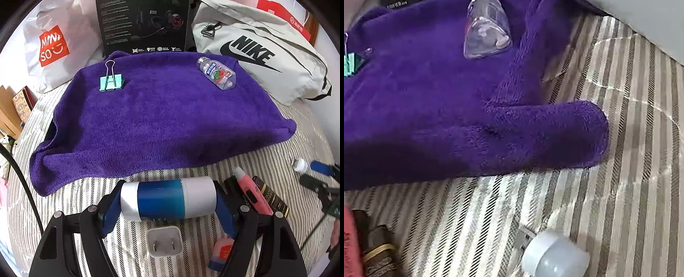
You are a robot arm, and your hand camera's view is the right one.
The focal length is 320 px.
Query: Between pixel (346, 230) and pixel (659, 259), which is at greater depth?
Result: Pixel (346, 230).
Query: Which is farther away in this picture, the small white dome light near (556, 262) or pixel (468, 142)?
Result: Pixel (468, 142).
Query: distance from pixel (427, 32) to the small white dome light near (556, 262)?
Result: 30.1 centimeters.
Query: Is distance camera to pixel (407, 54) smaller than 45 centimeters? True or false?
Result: True.
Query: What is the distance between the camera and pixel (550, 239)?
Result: 12.4 centimeters.
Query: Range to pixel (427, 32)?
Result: 33.5 centimeters.
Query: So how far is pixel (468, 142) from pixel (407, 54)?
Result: 20.8 centimeters.
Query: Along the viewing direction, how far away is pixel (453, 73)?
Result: 25.8 centimeters.
